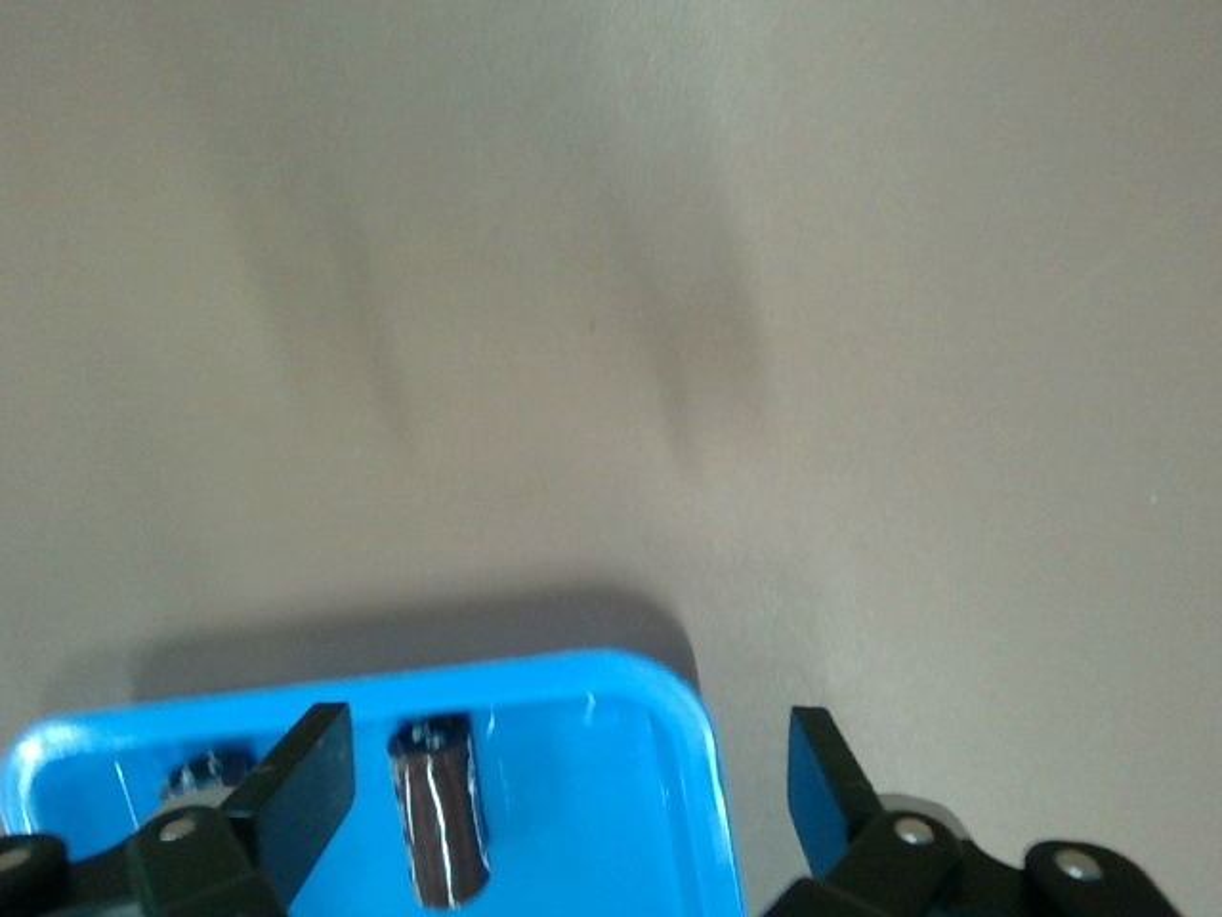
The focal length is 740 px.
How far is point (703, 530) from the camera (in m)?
0.26
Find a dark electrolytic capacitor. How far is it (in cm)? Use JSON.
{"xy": [430, 749], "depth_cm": 25.3}
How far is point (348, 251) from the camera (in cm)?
25.2
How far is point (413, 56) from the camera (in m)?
0.24
